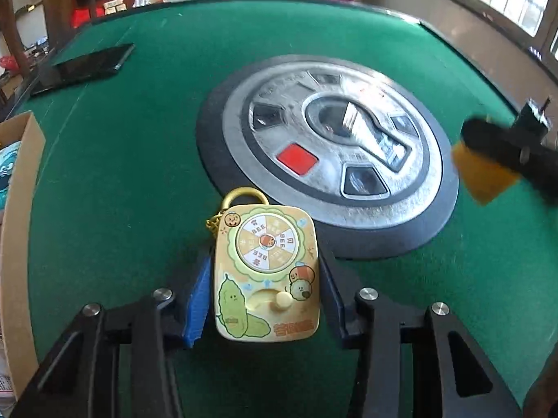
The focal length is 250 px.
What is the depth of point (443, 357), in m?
0.042
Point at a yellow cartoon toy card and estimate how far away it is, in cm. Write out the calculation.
Position in the image: (265, 271)
Opposite edges: (213, 268), (319, 261)
Apparent size = sqrt((319 - 213)^2 + (268 - 261)^2) = 106 px
Physical size: about 4.5 cm
Distance = focal length * physical size / apparent size = 250 * 4.5 / 106 = 10.6 cm
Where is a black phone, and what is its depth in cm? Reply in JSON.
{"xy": [83, 68], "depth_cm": 23.5}
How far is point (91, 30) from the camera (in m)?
0.354
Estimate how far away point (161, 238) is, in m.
0.133
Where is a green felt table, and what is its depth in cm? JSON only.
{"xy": [124, 157], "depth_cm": 16.5}
